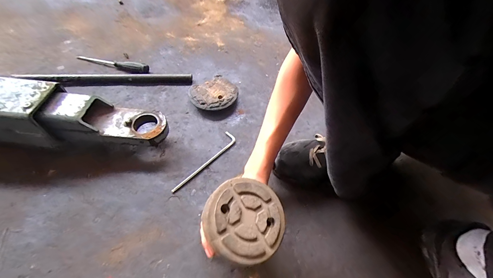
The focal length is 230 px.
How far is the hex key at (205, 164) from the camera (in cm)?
50.4
